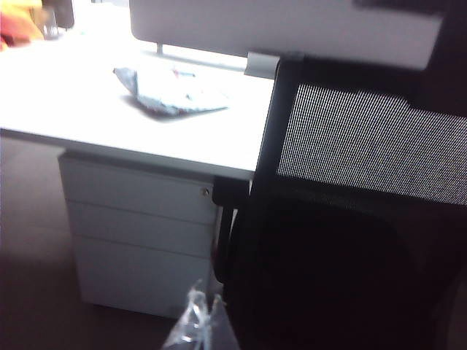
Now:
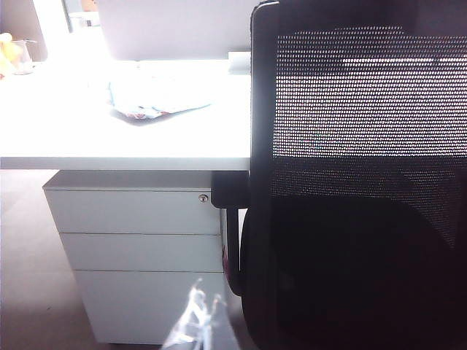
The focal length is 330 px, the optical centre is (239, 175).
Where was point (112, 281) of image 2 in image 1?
[106, 249]
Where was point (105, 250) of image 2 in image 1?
[105, 221]
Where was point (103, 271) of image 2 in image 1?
[100, 240]
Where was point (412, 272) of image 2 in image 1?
[378, 290]
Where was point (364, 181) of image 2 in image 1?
[351, 208]
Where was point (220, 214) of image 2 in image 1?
[217, 209]
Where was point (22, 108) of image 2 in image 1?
[49, 78]
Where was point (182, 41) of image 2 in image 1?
[206, 32]
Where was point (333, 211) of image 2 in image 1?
[320, 228]
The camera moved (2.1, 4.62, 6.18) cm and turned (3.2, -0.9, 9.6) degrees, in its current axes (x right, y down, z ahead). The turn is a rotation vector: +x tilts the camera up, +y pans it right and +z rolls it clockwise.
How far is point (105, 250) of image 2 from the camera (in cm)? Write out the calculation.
Match in image 1: (105, 221)
Lens distortion: small
Without the rotation = (105, 221) rotated by (-3.2, 0.9, -9.6) degrees = (121, 261)
Disparity in x = 121 - 105 = 16 px
Pixels from centre = 121 - 239 = -118 px
Depth = (focal length * move right - pixels from centre * move ahead) / disparity = (330 * 2.1 - (-118) * 6.18) / 16 = (693 - (-729.24)) / 16 = 1422.24 / 16 = 88.9 cm
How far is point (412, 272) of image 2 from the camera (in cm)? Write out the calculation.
Match in image 1: (378, 290)
Lens distortion: small
Without the rotation = (378, 290) rotated by (-3.2, 0.9, -9.6) degrees = (406, 286)
Disparity in y = 286 - 272 = 14 px
Pixels from centre = 286 - 175 = 111 px
Depth = (focal length * move down - pixels from centre * move ahead) / disparity = (330 * 4.62 - 111 * 6.18) / 14 = (1524.6 - 685.98) / 14 = 838.62 / 14 = 59.9 cm
